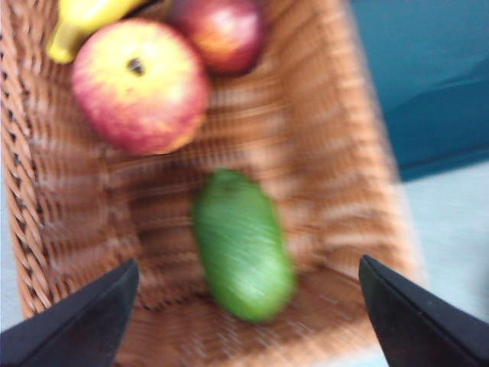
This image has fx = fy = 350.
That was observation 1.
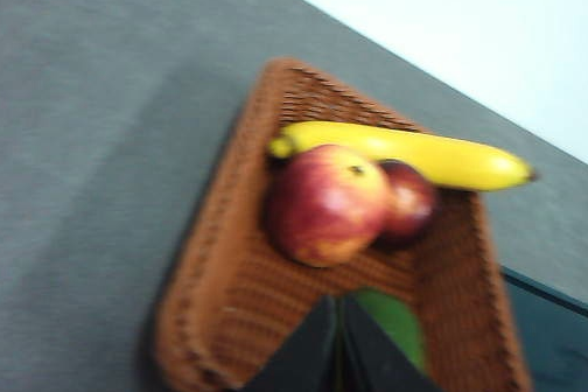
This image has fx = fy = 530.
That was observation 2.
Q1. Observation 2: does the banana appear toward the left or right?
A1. right

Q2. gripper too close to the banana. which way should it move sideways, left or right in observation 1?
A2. right

